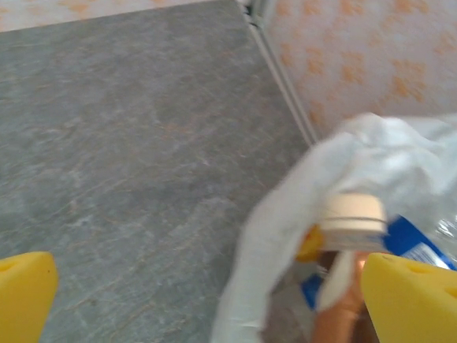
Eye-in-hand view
How far back from the lens is the white-capped bottle at 352,221?
Answer: 0.157 m
How far left or right should I steer the arm to line up with the white-capped bottle at 352,221?
Answer: Right 0.074 m
